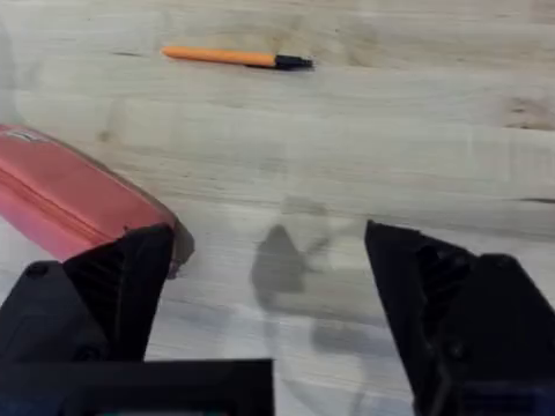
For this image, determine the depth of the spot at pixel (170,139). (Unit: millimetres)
401mm

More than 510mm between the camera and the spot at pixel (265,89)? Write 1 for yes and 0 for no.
0

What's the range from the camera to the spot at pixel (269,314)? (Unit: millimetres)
377mm

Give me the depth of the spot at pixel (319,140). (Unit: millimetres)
381mm

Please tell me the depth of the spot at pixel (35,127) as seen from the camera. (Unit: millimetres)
423mm

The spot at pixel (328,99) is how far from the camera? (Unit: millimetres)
383mm

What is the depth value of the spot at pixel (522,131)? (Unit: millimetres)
358mm

